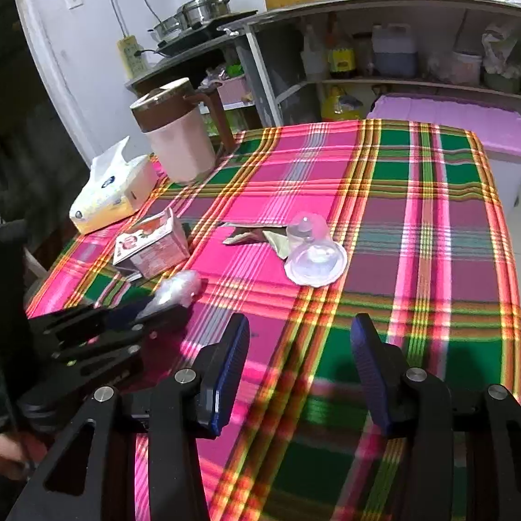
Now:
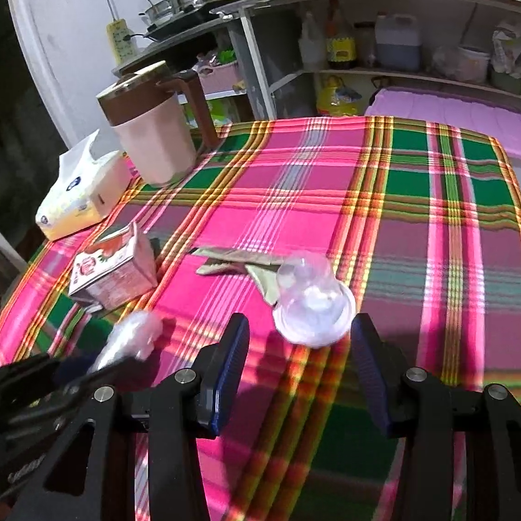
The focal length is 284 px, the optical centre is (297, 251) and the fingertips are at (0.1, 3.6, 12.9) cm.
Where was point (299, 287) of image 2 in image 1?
[305, 247]
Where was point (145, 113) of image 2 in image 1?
[173, 122]
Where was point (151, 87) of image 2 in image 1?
[178, 99]
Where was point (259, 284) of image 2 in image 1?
[273, 245]
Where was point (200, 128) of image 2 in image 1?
[220, 134]
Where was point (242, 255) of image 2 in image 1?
[261, 224]
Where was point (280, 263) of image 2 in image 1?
[290, 225]
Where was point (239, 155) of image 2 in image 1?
[253, 156]
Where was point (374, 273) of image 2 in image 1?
[362, 235]
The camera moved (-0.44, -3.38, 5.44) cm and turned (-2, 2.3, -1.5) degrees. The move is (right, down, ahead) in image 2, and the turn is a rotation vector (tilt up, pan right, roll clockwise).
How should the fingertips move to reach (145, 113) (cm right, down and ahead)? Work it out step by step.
Match in image 1: (173, 122)
Lens distortion: too large to triangulate
Depth by eye ≈ 23.4 cm
Right of the camera ≈ -15.6 cm
Down from the camera ≈ -14.1 cm
Offset = (right, down, depth) − fingertips = (-15.6, -14.1, 23.4) − (0.1, 3.6, 12.9) = (-15.7, -17.7, 10.5) cm
Would the fingertips close on that exact spot? no
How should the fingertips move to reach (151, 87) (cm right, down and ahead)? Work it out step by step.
Match in image 1: (178, 99)
Lens distortion: too large to triangulate
Depth by eye ≈ 22.1 cm
Right of the camera ≈ -14.7 cm
Down from the camera ≈ -16.5 cm
Offset = (right, down, depth) − fingertips = (-14.7, -16.5, 22.1) − (0.1, 3.6, 12.9) = (-14.8, -20.1, 9.2) cm
Would the fingertips close on that exact spot? no
